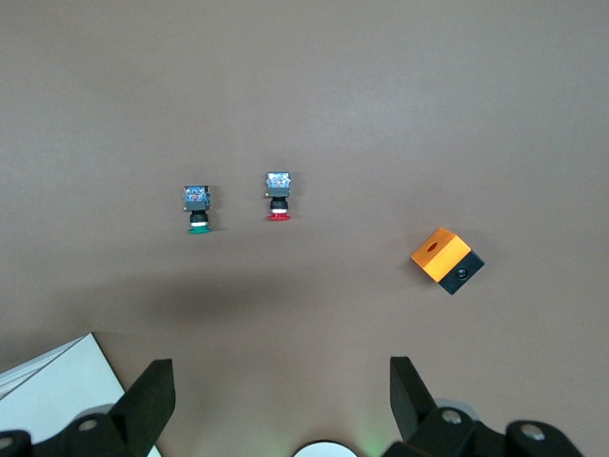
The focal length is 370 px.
Query: Measure the point at (495, 373) to the point at (114, 393), straight line.
A) 319 mm
B) 147 mm
C) 694 mm
Result: C
Query: Q: distance between the point at (209, 426) and the point at (38, 197)?
A) 520 mm
B) 764 mm
Result: A
Query: How far away from the viewer does the point at (495, 373) sit?
A) 189 mm
B) 674 mm
C) 1271 mm
D) 357 mm
Result: B
Query: what is distance between the point at (225, 233) and the point at (7, 297)
A) 1539 mm
B) 806 mm
C) 2940 mm
D) 422 mm
Result: D
Query: What's the camera depth reading for the point at (209, 426)?
A) 704 mm
B) 458 mm
Result: A
Query: Is the point at (38, 197) at less than 270 mm from the camera?
A) No
B) Yes
Result: A
